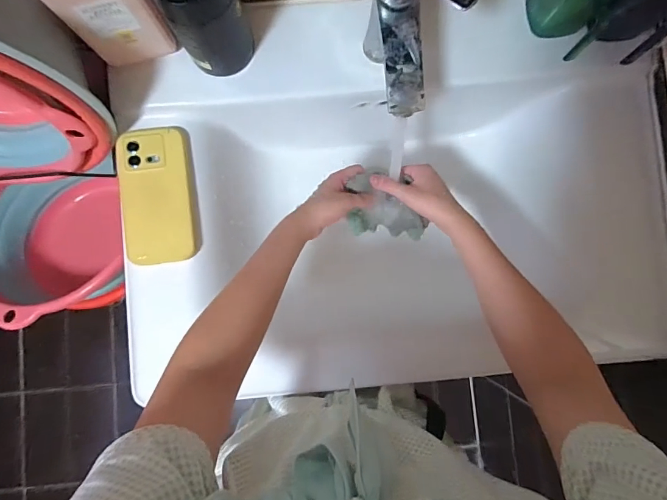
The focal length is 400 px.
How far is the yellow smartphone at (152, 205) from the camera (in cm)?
51.0
